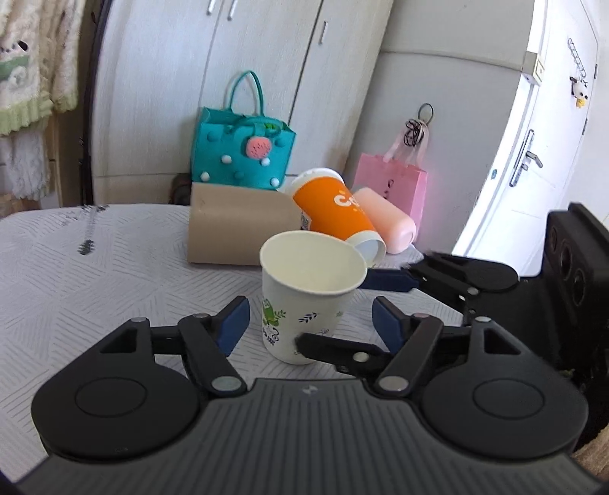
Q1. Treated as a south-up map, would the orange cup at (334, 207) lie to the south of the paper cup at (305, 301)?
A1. yes

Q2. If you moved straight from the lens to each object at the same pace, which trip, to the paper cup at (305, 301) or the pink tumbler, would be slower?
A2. the pink tumbler

